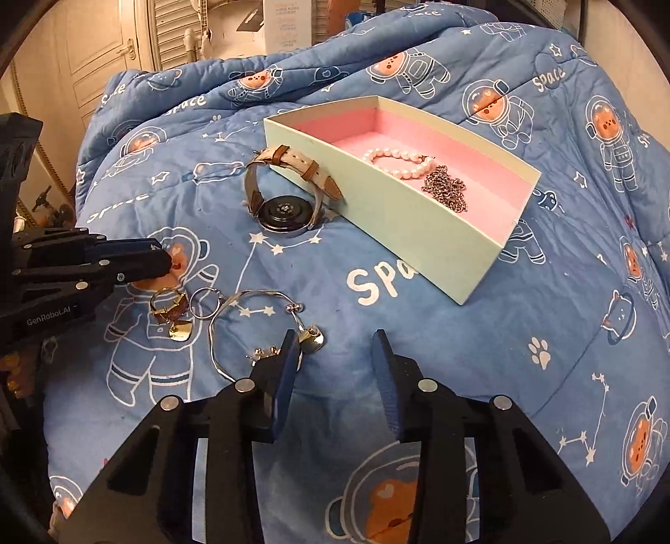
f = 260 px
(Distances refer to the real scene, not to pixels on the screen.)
Operator: What is the distance between pixel (540, 170) and pixel (191, 297), measured point to point?
Robot: Straight line: 15.2in.
Operator: how far is it pixel (400, 165) to pixel (229, 147)
Robot: roughly 7.1in
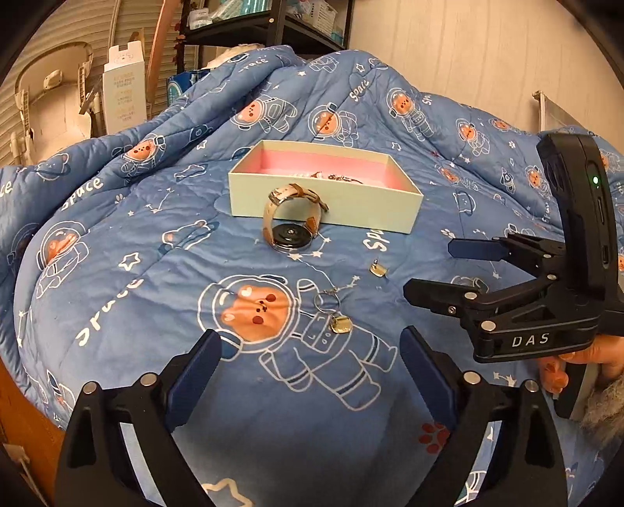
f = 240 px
Operator: What is the distance between pixel (444, 397) and pixel (337, 459), measured point to point?
Robot: Straight line: 2.4in.
Operator: how far is it pixel (360, 371) to pixel (254, 235)
Robot: roughly 6.1in
